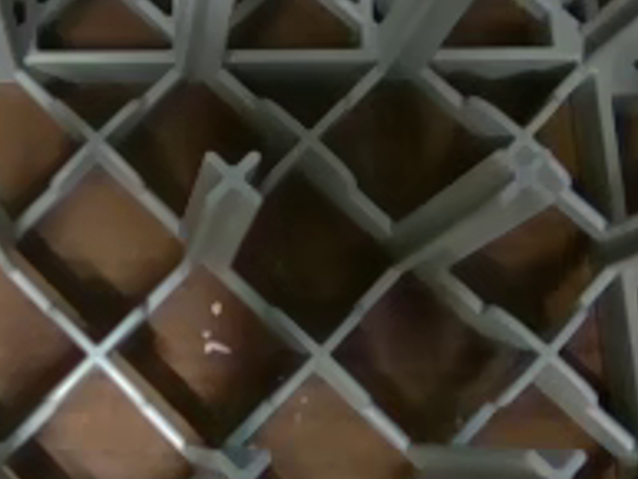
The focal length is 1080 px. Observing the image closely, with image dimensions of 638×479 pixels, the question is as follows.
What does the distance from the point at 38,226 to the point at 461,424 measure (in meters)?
0.117

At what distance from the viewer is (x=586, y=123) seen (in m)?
0.297

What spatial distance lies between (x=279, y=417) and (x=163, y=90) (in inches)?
3.49

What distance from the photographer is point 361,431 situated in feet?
0.933

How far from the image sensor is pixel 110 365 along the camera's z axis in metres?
0.262

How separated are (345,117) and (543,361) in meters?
0.077

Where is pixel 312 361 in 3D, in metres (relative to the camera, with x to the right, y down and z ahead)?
(-0.003, 0.029, 0.270)

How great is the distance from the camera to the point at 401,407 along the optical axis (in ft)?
0.939

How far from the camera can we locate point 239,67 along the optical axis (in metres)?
0.285

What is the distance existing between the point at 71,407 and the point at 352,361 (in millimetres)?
73

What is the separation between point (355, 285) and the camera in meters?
0.287

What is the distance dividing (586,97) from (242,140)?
0.089m

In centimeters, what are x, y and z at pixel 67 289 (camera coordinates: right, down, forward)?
(-6.5, 1.3, 27.6)

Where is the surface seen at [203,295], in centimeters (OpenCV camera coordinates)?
(-3.1, 1.5, 28.4)

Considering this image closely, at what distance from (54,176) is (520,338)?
123mm

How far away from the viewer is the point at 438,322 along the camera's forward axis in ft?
0.953

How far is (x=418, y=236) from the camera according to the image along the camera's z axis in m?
0.270

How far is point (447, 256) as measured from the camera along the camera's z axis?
0.899ft
